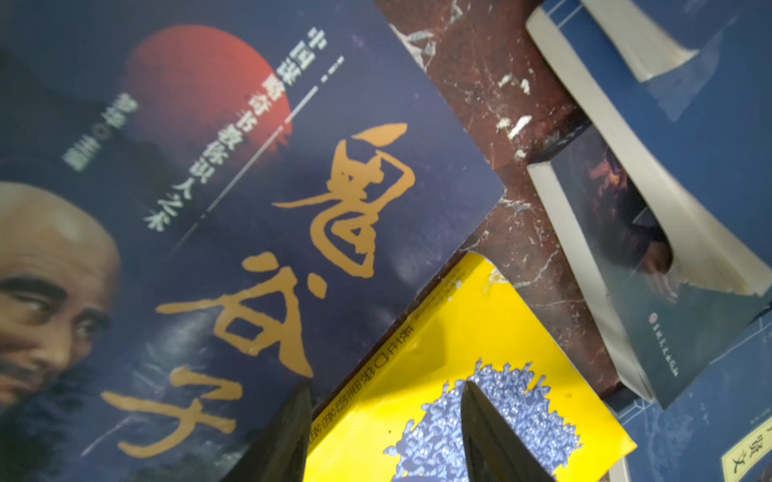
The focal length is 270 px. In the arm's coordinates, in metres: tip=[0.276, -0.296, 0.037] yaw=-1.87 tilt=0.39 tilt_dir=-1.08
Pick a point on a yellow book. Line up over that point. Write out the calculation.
Yellow book: pixel (439, 334)
Going straight down, the gripper lands at: (379, 375)
Offset right in the picture: about 0.024 m
Offset up in the picture: about 0.013 m
Picture right, in the arm's axes = (cos(yaw), sin(yaw)) = (cos(-1.87), sin(-1.87)) = (-0.295, -0.956)
Picture up, in the arm's axes = (-sin(yaw), cos(yaw)) = (0.956, -0.295)
Move = offset right * picture right + offset up * picture up = 0.024 * (-0.295, -0.956) + 0.013 * (0.956, -0.295) = (0.005, -0.027) m
Goal = tip + move = (0.276, -0.296) + (0.005, -0.027) = (0.281, -0.323) m
Length of the move = sqrt(0.005^2 + (-0.027)^2) = 0.027 m
Lined up before the move (within 0.02 m)? 0.027 >= 0.02, so no
